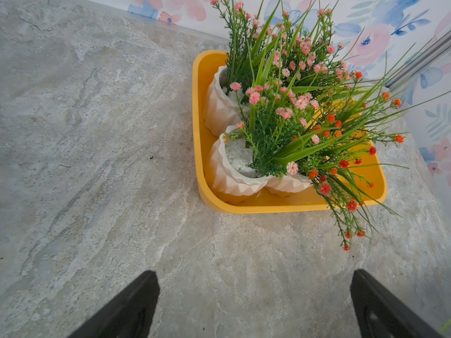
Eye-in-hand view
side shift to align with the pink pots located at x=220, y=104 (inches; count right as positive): -2.0
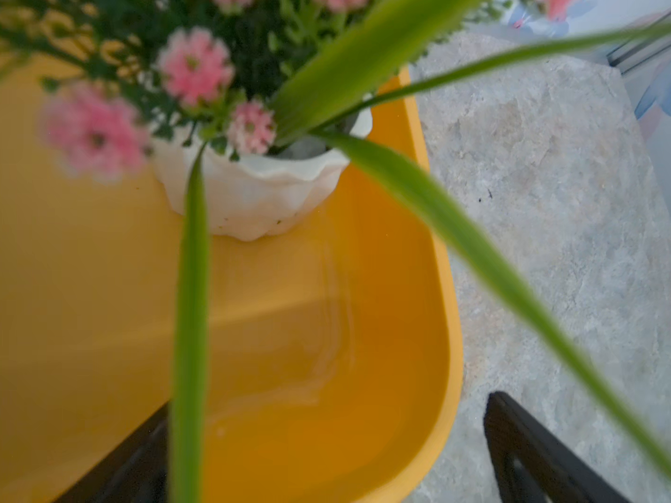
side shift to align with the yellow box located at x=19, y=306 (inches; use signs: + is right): -5.4
